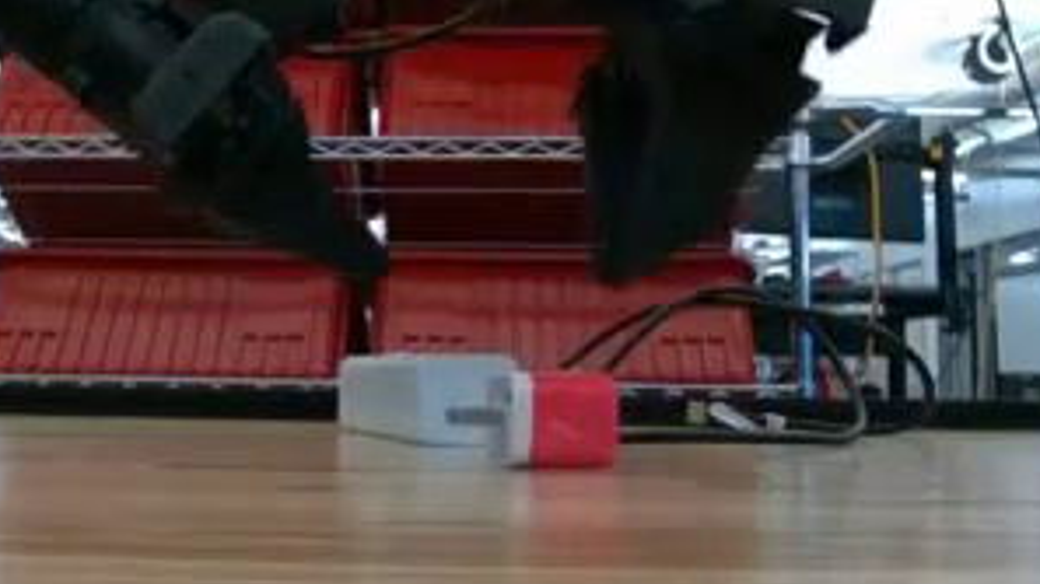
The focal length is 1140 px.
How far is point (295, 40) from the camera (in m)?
0.484
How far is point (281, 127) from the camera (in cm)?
43.9
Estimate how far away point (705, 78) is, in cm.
37.2
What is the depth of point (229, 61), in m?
0.384
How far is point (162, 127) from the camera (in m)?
0.380
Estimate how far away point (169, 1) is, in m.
0.457
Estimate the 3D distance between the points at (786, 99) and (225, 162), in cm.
20.5
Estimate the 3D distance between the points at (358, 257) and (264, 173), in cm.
5.1
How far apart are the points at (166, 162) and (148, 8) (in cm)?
10.4
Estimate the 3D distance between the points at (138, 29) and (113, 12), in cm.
1.2
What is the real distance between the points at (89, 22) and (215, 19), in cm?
9.0
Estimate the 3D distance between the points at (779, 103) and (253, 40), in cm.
17.5
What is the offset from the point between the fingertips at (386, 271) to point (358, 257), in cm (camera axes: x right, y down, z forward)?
-1.1, -0.6, -0.8
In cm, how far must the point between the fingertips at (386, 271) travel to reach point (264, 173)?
6.4
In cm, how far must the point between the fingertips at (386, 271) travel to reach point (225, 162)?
8.1
